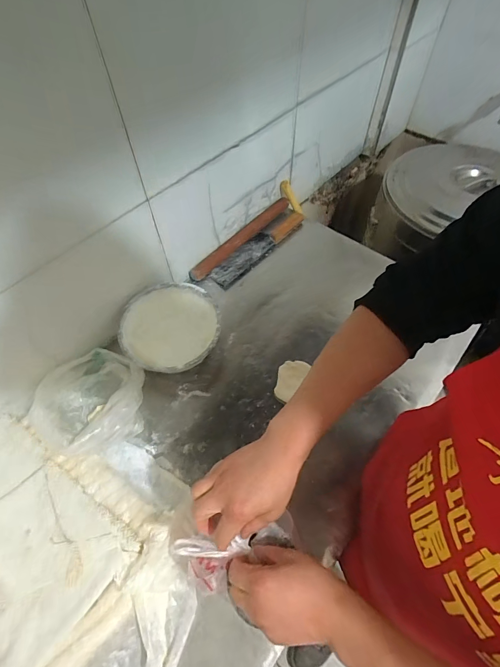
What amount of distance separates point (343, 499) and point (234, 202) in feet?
2.209

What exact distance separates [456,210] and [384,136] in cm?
43.4

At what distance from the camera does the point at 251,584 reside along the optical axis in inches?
13.69

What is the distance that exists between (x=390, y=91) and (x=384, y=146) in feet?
0.623

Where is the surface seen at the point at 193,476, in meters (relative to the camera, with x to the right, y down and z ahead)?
(-0.100, 0.252, 0.593)

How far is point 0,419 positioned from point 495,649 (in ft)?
2.479

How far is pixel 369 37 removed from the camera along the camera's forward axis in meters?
0.826

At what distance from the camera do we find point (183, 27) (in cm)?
33.3

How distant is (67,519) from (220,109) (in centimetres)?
71.1

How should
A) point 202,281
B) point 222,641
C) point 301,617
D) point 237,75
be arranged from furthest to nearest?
1. point 202,281
2. point 237,75
3. point 222,641
4. point 301,617

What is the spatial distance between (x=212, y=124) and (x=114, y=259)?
293mm

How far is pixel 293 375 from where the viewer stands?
0.687 meters

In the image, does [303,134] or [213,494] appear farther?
[303,134]

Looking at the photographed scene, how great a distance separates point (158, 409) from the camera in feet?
2.163

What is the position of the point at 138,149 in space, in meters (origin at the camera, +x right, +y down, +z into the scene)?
(-0.181, -0.298, 0.543)

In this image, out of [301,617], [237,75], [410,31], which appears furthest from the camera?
[410,31]

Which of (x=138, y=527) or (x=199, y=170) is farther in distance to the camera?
(x=199, y=170)

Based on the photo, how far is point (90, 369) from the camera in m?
0.670

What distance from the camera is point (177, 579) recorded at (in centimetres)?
48.2

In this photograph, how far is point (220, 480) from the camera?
386 mm

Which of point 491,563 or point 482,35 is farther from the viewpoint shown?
point 482,35

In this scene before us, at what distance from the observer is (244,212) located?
0.852 m

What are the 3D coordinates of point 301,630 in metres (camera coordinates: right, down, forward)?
(0.051, 0.293, 0.331)
